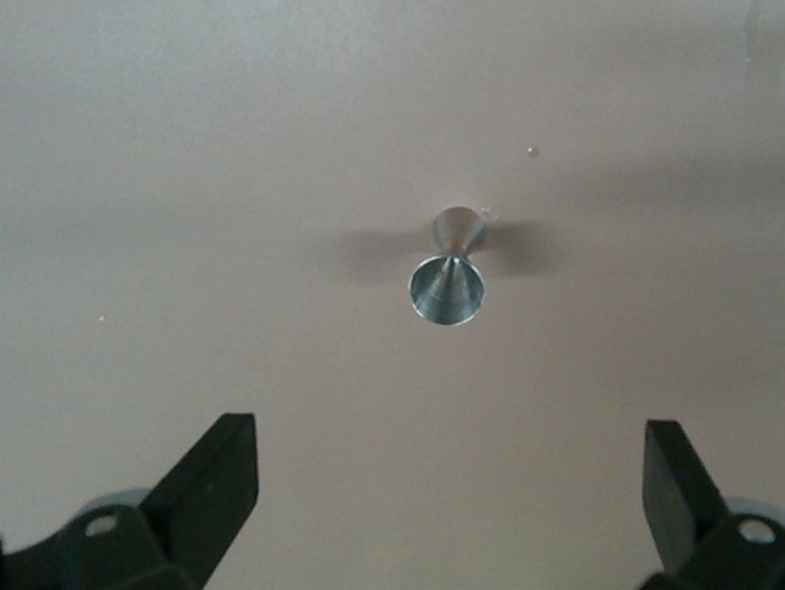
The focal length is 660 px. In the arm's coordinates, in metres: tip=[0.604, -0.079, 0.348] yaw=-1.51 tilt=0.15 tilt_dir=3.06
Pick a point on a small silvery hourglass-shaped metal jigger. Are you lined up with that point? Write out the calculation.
Small silvery hourglass-shaped metal jigger: at (447, 284)
Spot straight below the gripper: (488, 173)
Error right in the picture ≈ -0.026 m
Error up in the picture ≈ -0.054 m
Picture right, in the arm's axes = (cos(yaw), sin(yaw)) = (cos(-1.51), sin(-1.51)) = (0.061, -0.998)
Picture up, in the arm's axes = (-sin(yaw), cos(yaw)) = (0.998, 0.061)
Move = error right × picture right + error up × picture up = -0.026 × (0.061, -0.998) + (-0.054) × (0.998, 0.061) = (-0.055, 0.023) m
Goal = tip + move = (0.604, -0.079) + (-0.055, 0.023) = (0.549, -0.056) m
Distance to move = √((-0.055)² + 0.023²) = 0.060 m
Lined up (within 0.02 m)? 0.060 ≥ 0.02, so no
